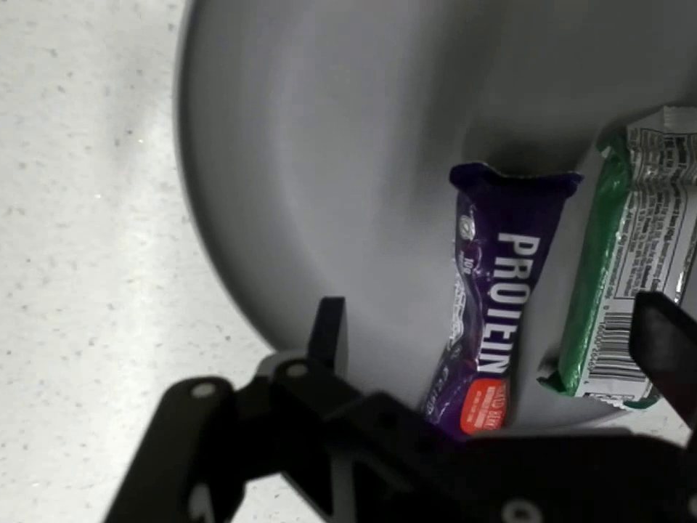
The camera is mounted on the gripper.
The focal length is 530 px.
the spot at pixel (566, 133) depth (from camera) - 20.6 centimeters
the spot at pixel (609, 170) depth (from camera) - 20.1 centimeters
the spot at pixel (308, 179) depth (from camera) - 21.4 centimeters
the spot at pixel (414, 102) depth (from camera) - 20.2 centimeters
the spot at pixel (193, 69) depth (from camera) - 18.8 centimeters
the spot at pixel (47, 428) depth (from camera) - 26.5 centimeters
